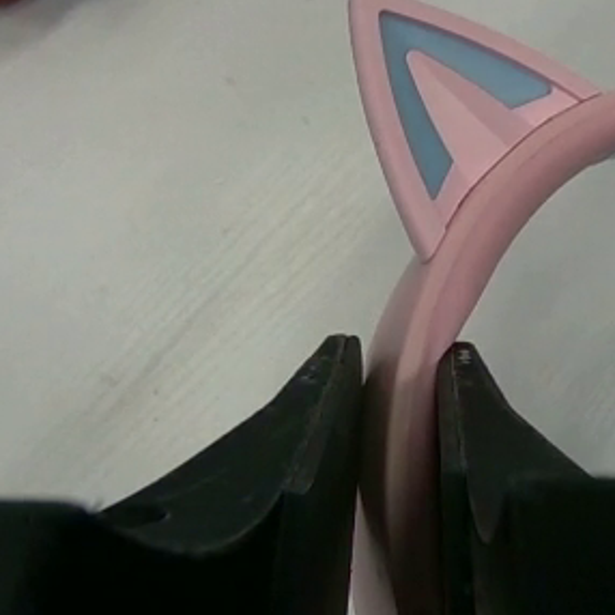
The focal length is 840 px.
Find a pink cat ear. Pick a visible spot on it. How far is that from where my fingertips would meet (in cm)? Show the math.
Where the fingertips would meet: at (398, 357), depth ≈ 14.9 cm
Pink cat ear: at (452, 93), depth ≈ 15.5 cm
Ahead = object depth - fingertip depth = 15.5 - 14.9 = 0.6 cm
Right of the fingertips ≈ 1.0 cm
Down from the fingertips ≈ -4.8 cm
Total distance = √(ahead² + right² + down²) = √(0.6² + 1.0² + (-4.8)²) = 4.9 cm
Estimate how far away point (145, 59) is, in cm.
37.6
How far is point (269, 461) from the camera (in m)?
0.090
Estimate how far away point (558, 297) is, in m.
0.390
